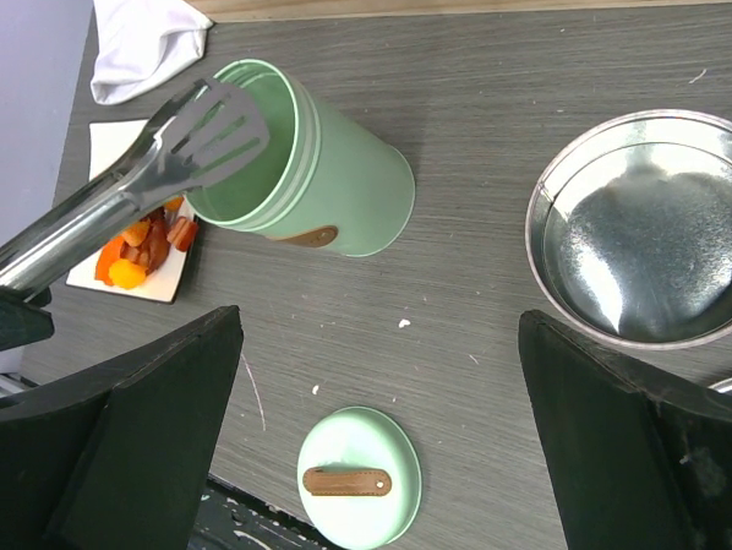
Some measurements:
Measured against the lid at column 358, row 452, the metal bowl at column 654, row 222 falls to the right in the image.
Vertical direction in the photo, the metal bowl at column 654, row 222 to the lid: down.
